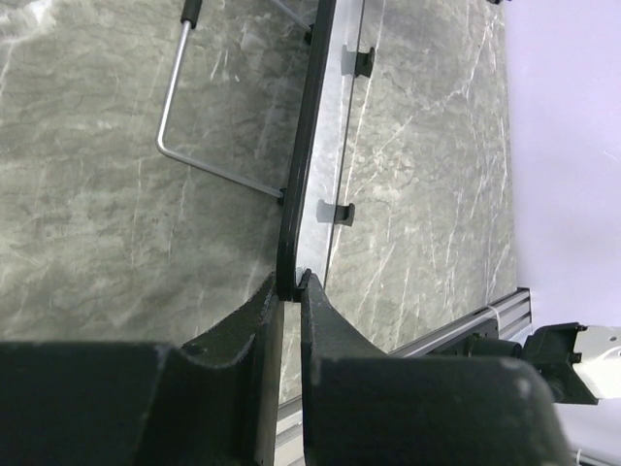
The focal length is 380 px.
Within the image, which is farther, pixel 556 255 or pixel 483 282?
pixel 556 255

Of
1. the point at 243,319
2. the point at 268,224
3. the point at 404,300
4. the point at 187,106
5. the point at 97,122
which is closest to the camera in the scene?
the point at 243,319

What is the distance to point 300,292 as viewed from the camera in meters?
0.118

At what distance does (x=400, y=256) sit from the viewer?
0.427 meters

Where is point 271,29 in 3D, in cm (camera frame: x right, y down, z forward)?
(-3.1, -16.6, 30.5)

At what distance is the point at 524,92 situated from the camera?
2.327 ft

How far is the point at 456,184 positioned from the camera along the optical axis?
20.88 inches

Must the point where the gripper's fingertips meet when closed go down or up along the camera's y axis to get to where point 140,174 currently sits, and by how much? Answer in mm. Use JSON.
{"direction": "up", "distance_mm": 55}

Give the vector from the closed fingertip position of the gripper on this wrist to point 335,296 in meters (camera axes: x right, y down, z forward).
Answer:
(0.030, 0.039, 0.202)

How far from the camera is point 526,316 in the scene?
72.5cm

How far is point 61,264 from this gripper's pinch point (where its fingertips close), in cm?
13.7

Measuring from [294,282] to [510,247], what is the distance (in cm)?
66.3

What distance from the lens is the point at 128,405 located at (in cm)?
3.2

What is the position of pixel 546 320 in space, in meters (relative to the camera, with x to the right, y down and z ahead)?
(0.457, 0.164, 0.723)

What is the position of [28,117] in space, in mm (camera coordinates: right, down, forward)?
(-144, -60, 193)

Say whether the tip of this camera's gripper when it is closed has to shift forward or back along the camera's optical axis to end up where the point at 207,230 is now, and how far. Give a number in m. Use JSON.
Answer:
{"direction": "forward", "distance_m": 0.113}

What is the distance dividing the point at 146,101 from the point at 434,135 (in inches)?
14.49

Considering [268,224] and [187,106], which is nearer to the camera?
[187,106]

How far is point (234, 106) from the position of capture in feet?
0.916

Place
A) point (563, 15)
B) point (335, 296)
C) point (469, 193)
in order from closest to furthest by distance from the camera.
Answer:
point (335, 296) < point (469, 193) < point (563, 15)

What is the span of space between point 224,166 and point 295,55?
0.410 ft

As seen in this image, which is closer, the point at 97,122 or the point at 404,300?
the point at 97,122

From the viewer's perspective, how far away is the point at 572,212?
2.197 feet

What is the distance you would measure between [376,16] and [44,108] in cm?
34.3

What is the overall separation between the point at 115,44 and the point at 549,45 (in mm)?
747

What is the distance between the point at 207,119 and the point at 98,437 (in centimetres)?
25.8

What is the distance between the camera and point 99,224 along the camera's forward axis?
0.706 ft
